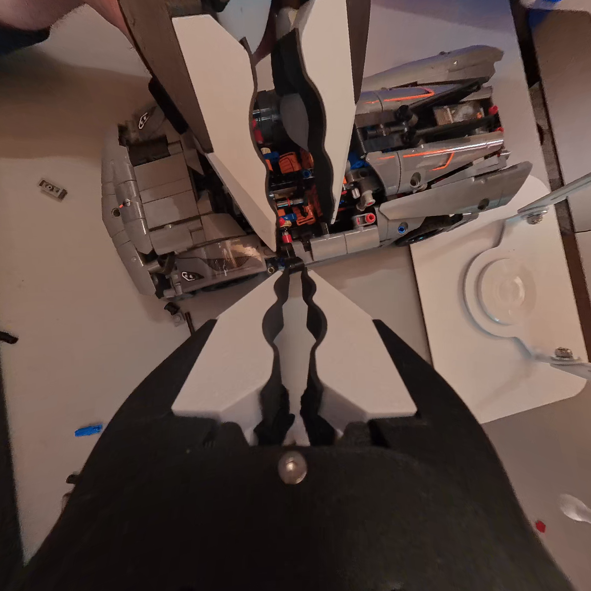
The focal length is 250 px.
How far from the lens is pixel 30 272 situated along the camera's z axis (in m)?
0.179

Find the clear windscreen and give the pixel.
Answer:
(230, 252)

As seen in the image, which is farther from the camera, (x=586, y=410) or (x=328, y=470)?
(x=586, y=410)

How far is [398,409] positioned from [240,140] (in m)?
0.121

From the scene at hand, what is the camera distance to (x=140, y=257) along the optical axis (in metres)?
0.154

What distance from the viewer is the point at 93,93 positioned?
195 millimetres

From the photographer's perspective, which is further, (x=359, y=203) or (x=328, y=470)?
(x=359, y=203)

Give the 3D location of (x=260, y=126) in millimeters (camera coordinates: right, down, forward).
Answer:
(-24, -116, 171)

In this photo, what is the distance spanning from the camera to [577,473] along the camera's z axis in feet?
0.795

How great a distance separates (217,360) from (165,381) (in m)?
0.015

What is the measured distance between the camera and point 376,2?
24.4cm

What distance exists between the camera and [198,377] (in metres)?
0.072

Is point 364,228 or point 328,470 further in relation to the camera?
point 364,228

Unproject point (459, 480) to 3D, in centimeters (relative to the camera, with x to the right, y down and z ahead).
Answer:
(3.4, 3.8, 5.1)

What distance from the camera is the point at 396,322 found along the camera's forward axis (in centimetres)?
22.4

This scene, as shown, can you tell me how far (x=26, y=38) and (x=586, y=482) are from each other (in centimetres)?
57.6

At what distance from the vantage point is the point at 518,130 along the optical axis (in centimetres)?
26.1

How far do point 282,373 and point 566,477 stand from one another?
29.7cm
